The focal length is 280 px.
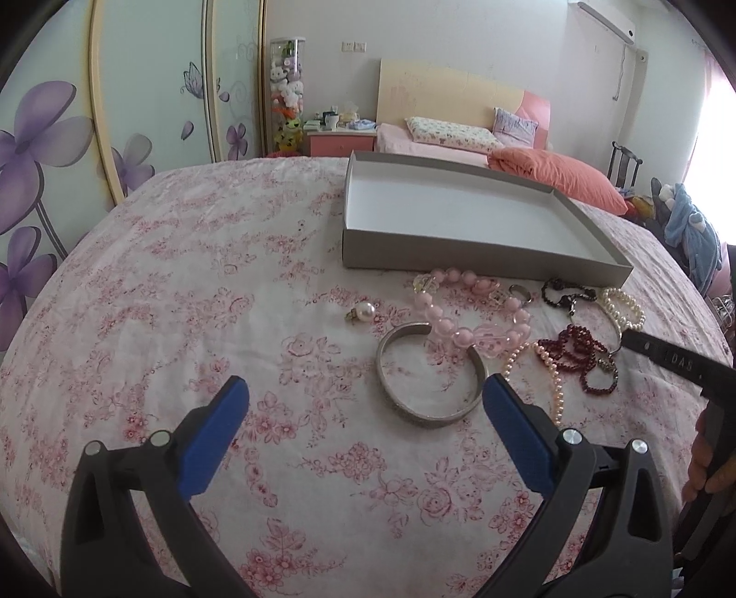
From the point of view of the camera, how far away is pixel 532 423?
0.233 feet

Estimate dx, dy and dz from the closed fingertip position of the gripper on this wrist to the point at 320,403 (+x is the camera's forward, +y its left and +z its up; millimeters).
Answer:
(10, 24, -19)

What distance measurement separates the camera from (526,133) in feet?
5.557

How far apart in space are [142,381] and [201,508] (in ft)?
0.290

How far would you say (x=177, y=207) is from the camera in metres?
0.281

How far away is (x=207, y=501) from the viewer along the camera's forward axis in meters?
0.094

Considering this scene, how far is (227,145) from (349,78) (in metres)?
1.044

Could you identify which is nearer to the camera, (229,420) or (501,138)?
(229,420)

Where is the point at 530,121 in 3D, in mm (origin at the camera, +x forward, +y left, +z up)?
(1673, -1330, 1459)

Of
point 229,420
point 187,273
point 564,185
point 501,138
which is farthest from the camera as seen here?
point 501,138

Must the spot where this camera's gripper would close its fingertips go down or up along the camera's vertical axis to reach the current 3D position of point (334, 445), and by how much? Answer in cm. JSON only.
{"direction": "down", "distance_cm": 3.6}

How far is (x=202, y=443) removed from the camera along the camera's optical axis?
0.066 m

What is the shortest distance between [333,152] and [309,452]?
1952mm

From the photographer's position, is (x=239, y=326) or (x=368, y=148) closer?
(x=239, y=326)

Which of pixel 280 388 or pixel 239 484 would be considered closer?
pixel 239 484

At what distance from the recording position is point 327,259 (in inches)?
8.76

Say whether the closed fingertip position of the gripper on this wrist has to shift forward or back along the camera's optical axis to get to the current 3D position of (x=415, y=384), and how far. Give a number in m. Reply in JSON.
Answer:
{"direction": "forward", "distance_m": 0.022}

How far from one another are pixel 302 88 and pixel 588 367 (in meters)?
2.205

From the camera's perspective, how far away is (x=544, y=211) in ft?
1.128

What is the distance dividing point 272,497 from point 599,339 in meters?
0.263

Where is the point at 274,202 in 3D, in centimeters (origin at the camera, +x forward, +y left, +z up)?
(28.8, 10.2, 10.8)

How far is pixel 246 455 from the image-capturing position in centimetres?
11.5

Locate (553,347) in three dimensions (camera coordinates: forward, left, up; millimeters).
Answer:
(171, -135, -34)

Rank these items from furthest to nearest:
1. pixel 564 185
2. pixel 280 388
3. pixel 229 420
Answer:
pixel 564 185 > pixel 280 388 > pixel 229 420

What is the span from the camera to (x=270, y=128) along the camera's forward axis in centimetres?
177.3

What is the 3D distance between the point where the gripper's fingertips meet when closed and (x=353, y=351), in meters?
0.035

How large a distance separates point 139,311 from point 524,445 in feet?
0.818
